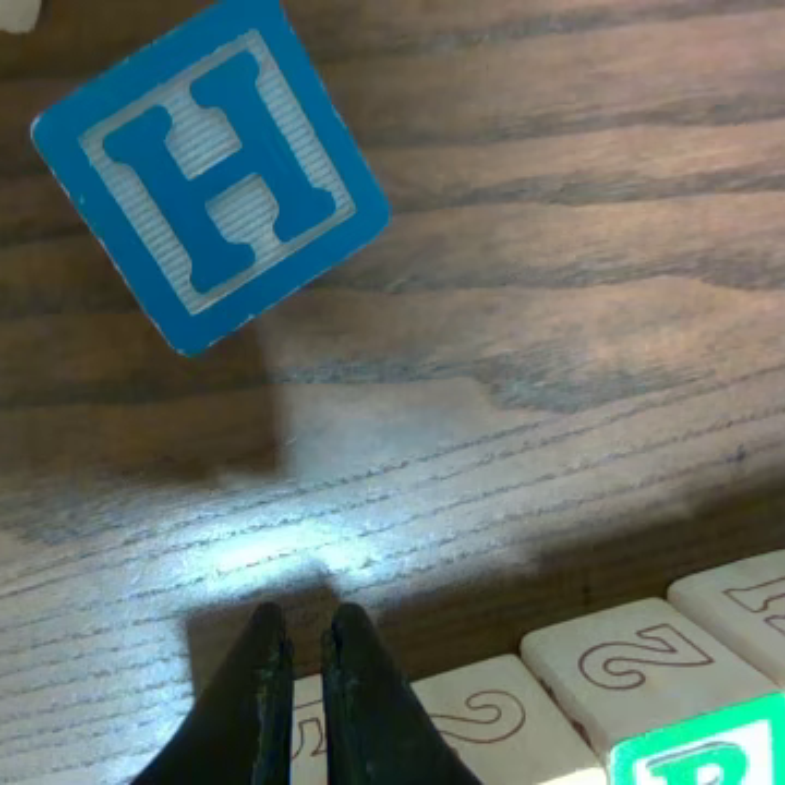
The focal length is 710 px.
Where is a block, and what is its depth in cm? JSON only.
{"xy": [197, 149], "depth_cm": 7.7}
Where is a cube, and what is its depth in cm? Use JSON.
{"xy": [677, 709], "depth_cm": 10.9}
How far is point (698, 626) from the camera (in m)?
0.126
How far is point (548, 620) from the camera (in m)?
0.134
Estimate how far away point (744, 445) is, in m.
0.132
